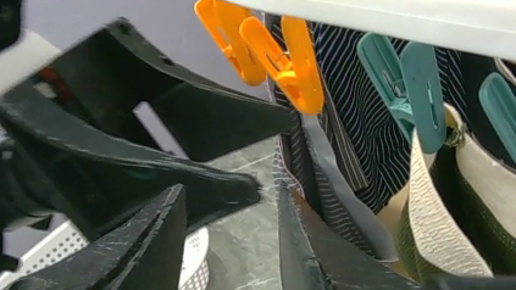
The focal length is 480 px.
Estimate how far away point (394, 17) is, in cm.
15.0
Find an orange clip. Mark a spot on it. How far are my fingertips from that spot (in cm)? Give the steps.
Where the fingertips would meet: at (230, 197), depth ≈ 14.9 cm
Orange clip: at (293, 70), depth ≈ 23.0 cm
Forward = object depth - fingertip depth = 23.0 - 14.9 = 8.1 cm
Right of the fingertips ≈ 2.7 cm
Down from the fingertips ≈ -5.1 cm
Total distance = √(forward² + right² + down²) = √(8.1² + 2.7² + (-5.1)²) = 9.9 cm
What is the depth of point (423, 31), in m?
0.146
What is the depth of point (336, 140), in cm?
47.0
